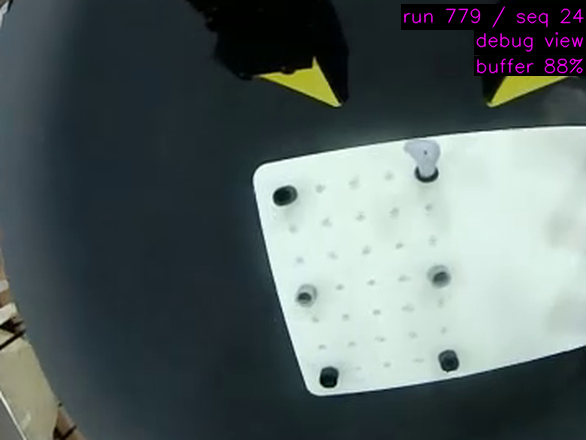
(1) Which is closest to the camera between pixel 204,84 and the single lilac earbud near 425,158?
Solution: the single lilac earbud near 425,158
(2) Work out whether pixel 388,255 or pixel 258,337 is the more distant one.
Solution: pixel 258,337
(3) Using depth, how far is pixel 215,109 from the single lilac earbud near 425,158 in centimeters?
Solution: 13.6 cm
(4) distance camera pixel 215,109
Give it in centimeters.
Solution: 21.3 cm
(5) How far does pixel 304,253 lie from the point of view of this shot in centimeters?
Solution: 20.8 cm
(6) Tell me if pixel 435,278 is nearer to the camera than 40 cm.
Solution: yes
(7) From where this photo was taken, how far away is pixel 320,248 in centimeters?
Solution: 20.5 cm
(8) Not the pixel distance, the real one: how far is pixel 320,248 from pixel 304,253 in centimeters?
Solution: 1.1 cm
